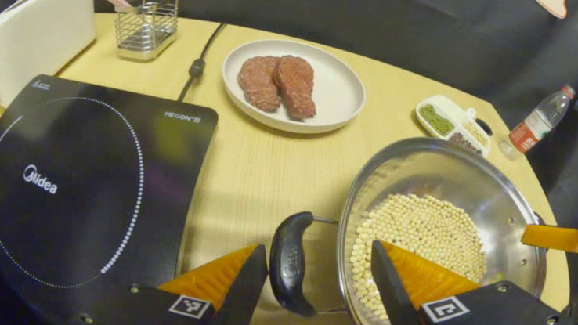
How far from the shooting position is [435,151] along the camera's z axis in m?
0.239

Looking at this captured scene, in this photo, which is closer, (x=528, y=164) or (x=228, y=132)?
(x=228, y=132)

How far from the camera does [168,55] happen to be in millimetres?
347

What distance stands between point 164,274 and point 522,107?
106.7 cm

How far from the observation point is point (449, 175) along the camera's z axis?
257 millimetres

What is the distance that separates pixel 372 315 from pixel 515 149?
0.516m

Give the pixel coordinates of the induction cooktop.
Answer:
(88, 189)

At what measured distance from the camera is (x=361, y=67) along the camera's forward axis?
18.30 inches

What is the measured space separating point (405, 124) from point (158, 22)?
471 mm

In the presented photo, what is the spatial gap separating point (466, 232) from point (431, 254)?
70 mm

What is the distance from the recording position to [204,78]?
0.332 m

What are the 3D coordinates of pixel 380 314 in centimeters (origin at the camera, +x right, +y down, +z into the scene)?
(7.4, 16.1, 17.6)

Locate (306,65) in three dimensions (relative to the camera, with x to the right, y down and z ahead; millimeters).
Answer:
(25, -173, 365)

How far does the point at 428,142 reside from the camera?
0.235 m

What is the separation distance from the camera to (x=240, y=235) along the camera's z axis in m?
0.217

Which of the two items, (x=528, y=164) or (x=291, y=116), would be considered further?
(x=528, y=164)

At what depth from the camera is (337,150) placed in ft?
1.012

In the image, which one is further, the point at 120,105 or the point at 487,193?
the point at 487,193

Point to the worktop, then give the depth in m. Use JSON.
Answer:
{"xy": [260, 172], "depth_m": 0.264}
